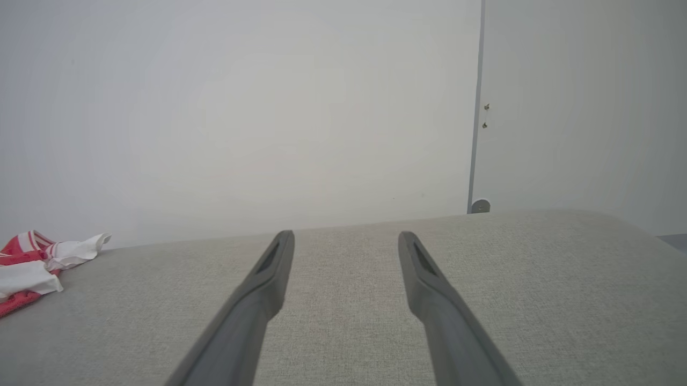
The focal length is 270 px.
point (430,157) depth (from camera) (centimetres): 54.7
farther object (point (449,304) | point (180,165)): point (180,165)
direct distance point (449,304)–point (565,71) (centimetres): 66.2
nearer item, point (129,325) vs point (565,71): point (129,325)
point (360,323) range from camera (centimetres): 24.3
point (170,128) depth (from camera) (centimetres): 54.9
